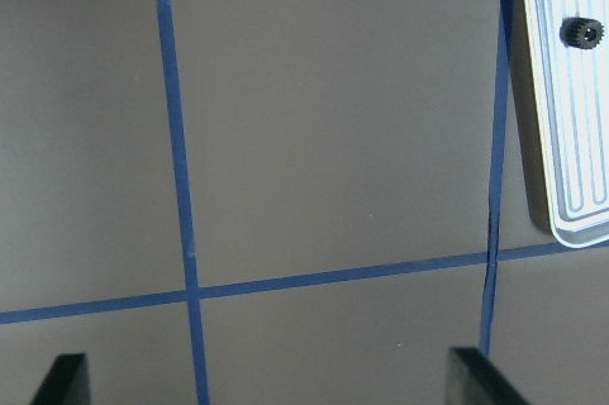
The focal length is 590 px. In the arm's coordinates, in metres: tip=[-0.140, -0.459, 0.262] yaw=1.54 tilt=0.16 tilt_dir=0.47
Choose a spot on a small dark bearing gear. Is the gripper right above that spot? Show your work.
Small dark bearing gear: pixel (581, 32)
Where the gripper would land: (207, 144)
Error right in the picture ~ 0.267 m
Error up in the picture ~ 0.077 m
Picture right, in the arm's axes = (cos(yaw), sin(yaw)) = (cos(1.54), sin(1.54)) = (0.031, 1.000)
Picture up, in the arm's axes = (-sin(yaw), cos(yaw)) = (-1.000, 0.031)
Move = error right * picture right + error up * picture up = 0.267 * (0.031, 1.000) + 0.077 * (-1.000, 0.031) = (-0.069, 0.269) m
Target = tip + move = (-0.140, -0.459) + (-0.069, 0.269) = (-0.209, -0.190) m
Distance to move = sqrt((-0.069)**2 + 0.269**2) = 0.278 m
Lined up (within 0.02 m)? 0.278 >= 0.02, so no
